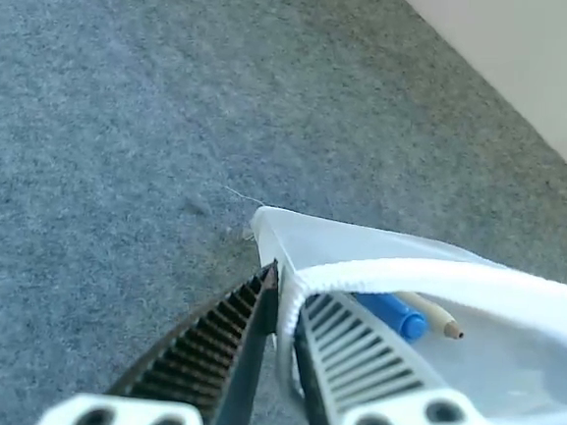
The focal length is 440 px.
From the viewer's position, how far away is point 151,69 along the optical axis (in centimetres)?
37.9

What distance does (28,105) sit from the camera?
1.082 ft

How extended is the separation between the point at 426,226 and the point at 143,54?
0.285m

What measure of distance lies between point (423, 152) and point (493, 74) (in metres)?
0.123

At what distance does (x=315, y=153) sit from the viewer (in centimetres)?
38.6

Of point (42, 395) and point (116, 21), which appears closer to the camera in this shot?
point (42, 395)

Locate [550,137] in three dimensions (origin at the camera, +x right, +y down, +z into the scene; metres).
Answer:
(0.271, -0.076, 0.444)

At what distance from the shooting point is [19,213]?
291 millimetres

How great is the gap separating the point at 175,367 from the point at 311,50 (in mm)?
410

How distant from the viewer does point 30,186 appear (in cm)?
30.2

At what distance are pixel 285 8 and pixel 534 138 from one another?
294 mm

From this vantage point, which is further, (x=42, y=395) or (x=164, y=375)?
(x=42, y=395)

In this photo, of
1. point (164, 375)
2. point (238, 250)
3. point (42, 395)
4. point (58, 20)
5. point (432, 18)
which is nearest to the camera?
point (164, 375)

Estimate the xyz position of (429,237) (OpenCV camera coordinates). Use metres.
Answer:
(0.125, 0.021, 0.377)

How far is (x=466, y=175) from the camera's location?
42.4 centimetres

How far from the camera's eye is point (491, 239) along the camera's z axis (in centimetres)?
39.5

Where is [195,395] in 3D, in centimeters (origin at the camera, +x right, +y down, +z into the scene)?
(-1.7, 3.5, 8.6)

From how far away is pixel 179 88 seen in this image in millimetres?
378

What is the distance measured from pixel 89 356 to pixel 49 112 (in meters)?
0.182

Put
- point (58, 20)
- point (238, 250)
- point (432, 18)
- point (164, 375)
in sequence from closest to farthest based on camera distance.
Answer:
point (164, 375) < point (238, 250) < point (58, 20) < point (432, 18)

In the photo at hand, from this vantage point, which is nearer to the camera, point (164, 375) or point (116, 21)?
point (164, 375)

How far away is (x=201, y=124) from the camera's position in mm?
367

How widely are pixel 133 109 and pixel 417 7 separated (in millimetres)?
336
